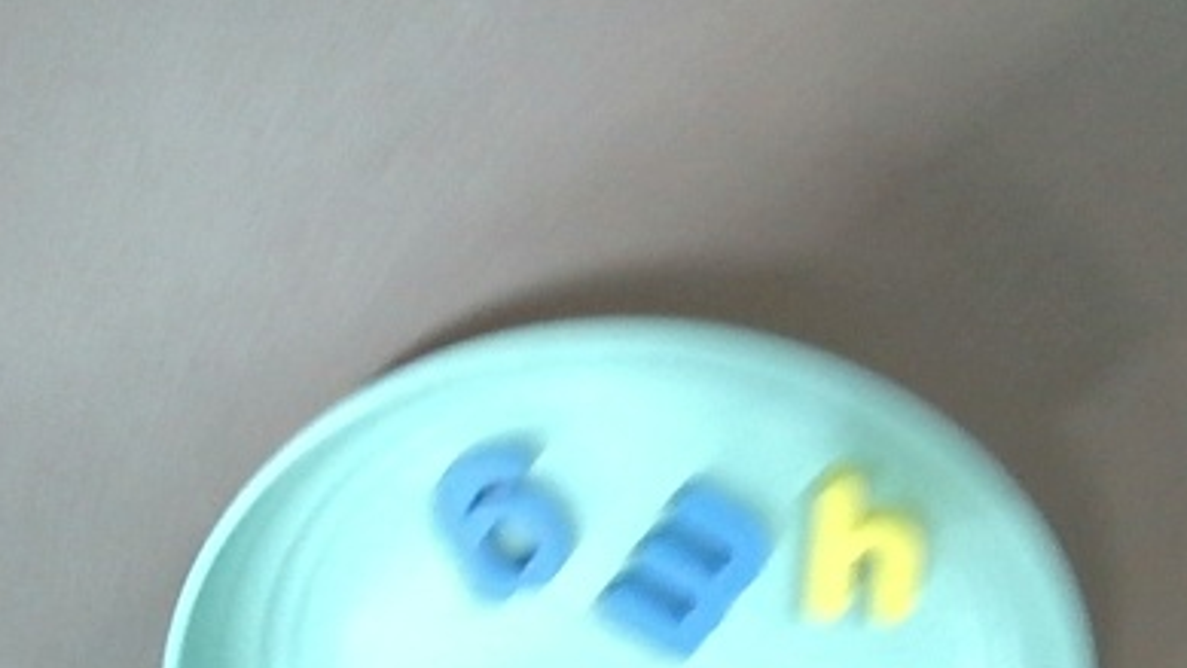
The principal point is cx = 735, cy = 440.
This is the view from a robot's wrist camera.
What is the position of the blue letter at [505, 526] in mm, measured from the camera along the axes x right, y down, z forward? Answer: [-50, 19, 255]
